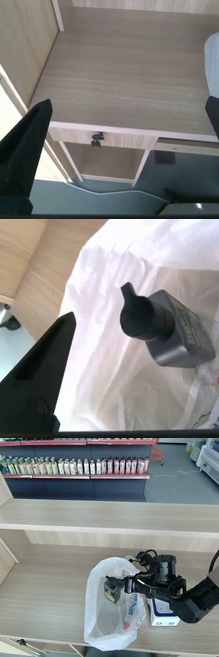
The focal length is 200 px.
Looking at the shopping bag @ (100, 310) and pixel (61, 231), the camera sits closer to the shopping bag @ (100, 310).
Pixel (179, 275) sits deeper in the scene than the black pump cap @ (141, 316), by 102 mm.
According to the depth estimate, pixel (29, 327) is 489 mm from the camera.
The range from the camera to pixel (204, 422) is 192 mm.
